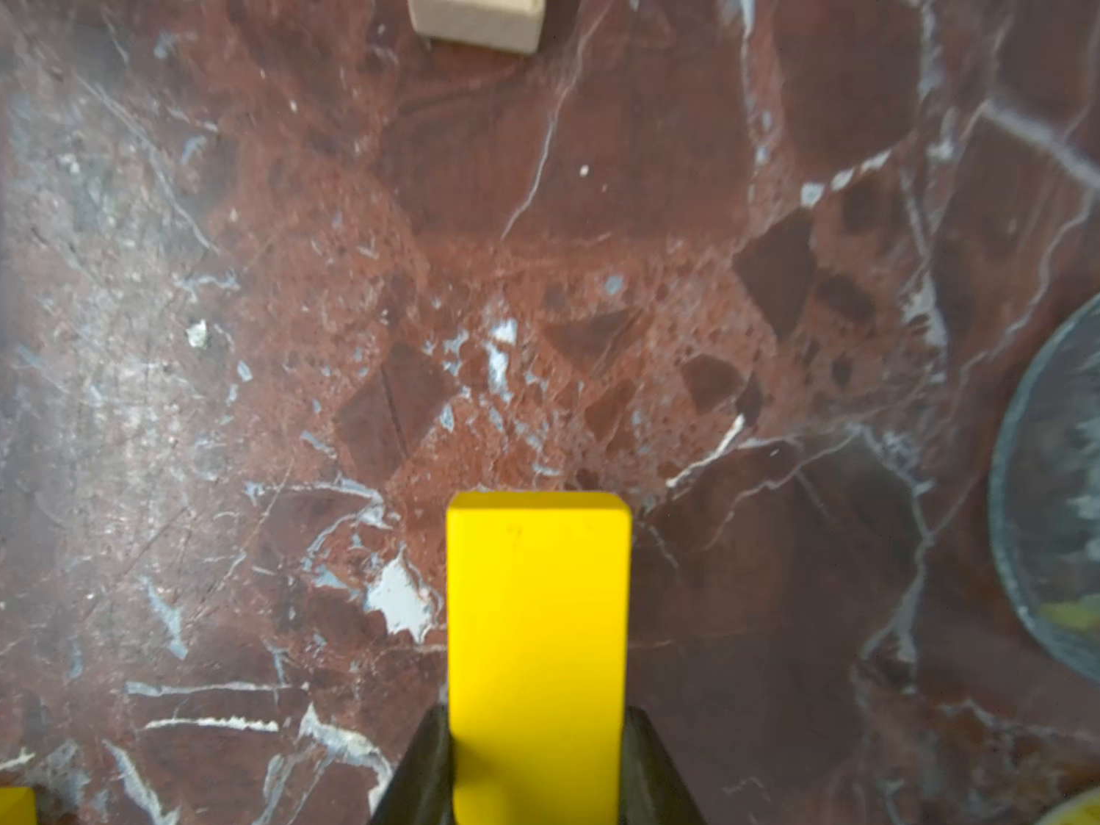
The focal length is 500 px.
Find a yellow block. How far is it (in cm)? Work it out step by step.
Position in the image: (540, 549)
Edge pixels: (448, 687), (623, 687)
Size in pixels = 623 − 448 = 175 px
True size ≈ 2.9 cm
Distance = focal length × true size / size in pixels = 500 × 2.9 / 175 = 8.3 cm
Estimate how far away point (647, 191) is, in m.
0.13
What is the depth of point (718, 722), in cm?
14.7
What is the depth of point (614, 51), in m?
0.12
